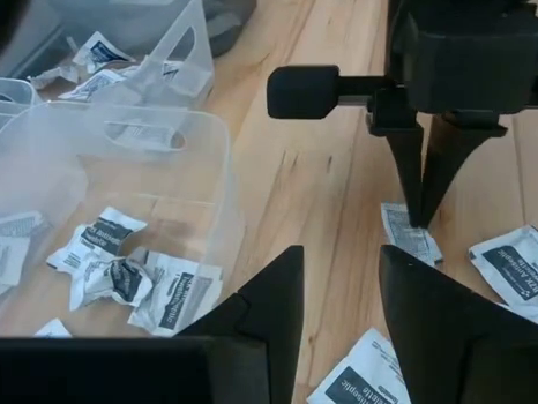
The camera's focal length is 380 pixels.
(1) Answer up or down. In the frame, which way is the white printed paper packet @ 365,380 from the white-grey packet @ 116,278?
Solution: Down.
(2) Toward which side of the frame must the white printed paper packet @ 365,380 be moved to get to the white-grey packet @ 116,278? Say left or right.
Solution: Left.
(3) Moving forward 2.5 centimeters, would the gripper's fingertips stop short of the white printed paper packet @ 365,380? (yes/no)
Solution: Yes.
